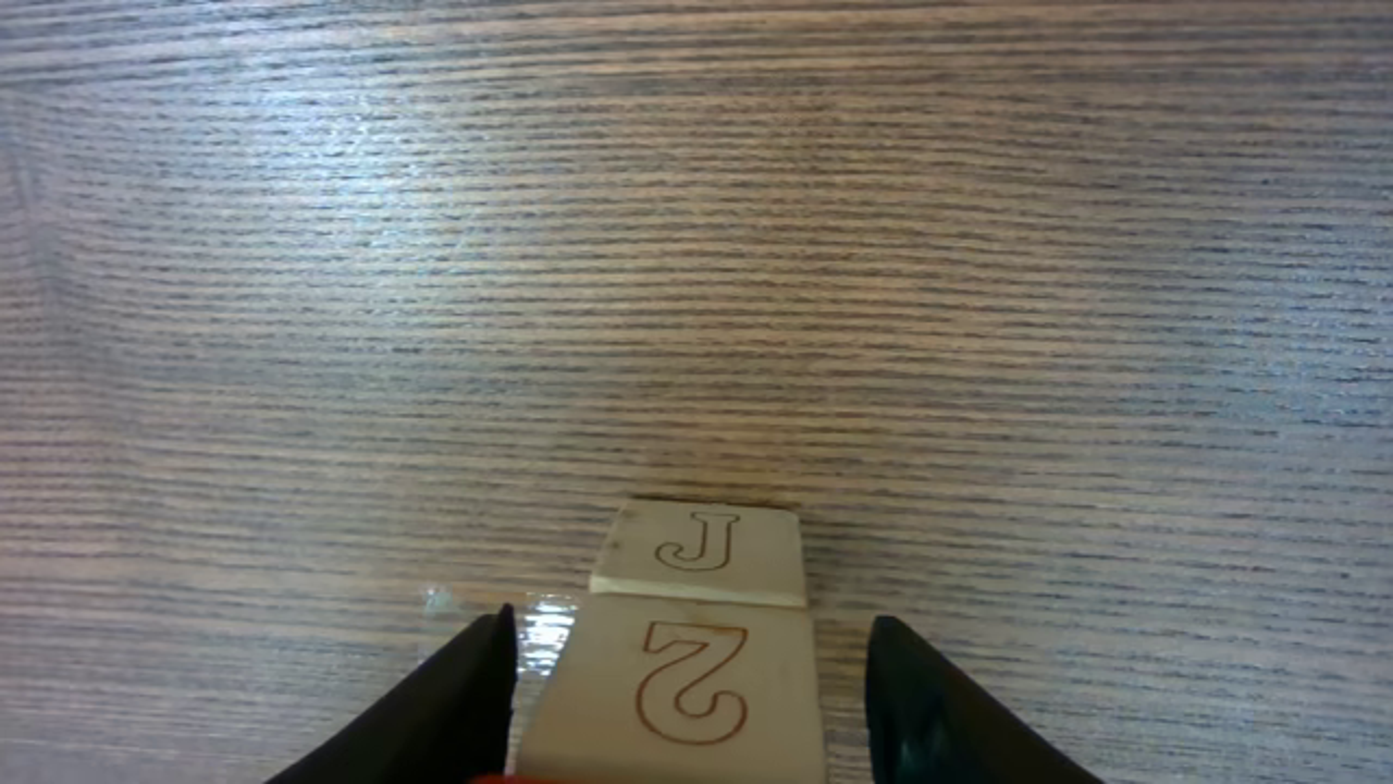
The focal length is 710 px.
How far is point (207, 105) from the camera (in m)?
0.115
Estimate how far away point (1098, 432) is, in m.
0.115
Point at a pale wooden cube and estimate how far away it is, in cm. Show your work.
Pixel: (680, 697)
Edge pixels: (545, 689), (817, 689)
Size in pixels = 817 − 545 = 272 px
Actual size ≈ 3.0 cm
Depth = focal length × actual size ÷ size in pixels = 710 × 3.0 ÷ 272 = 7.8 cm
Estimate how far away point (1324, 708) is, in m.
0.124
